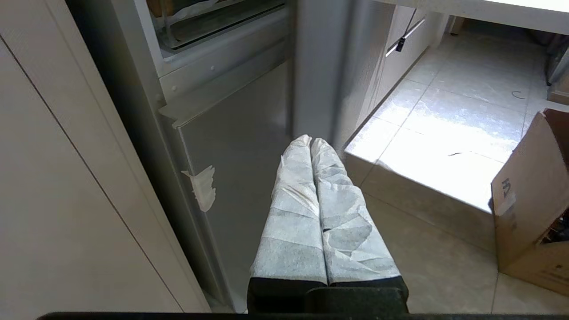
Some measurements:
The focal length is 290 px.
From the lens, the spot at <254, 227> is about 76 centimeters away.
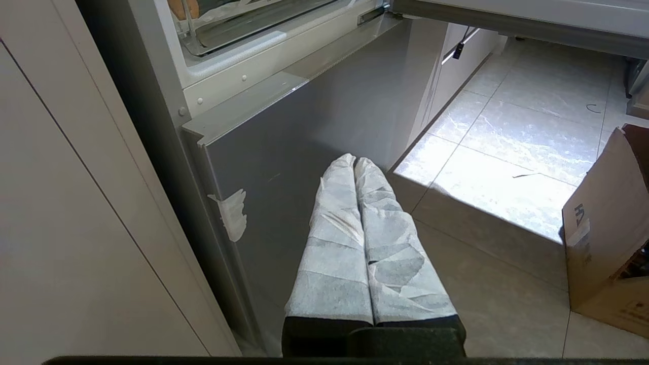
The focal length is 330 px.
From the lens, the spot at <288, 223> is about 69 centimeters away.
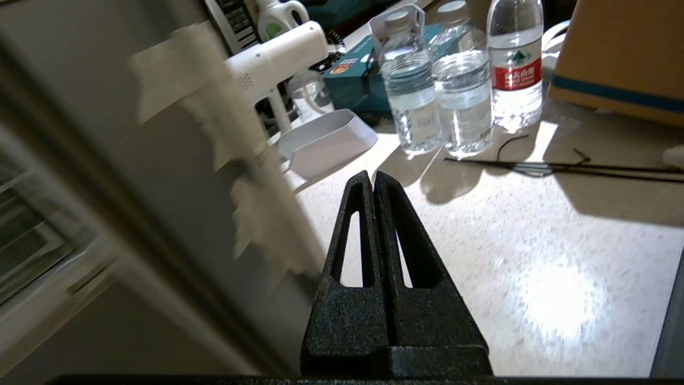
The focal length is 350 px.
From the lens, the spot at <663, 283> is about 29 centimeters away.
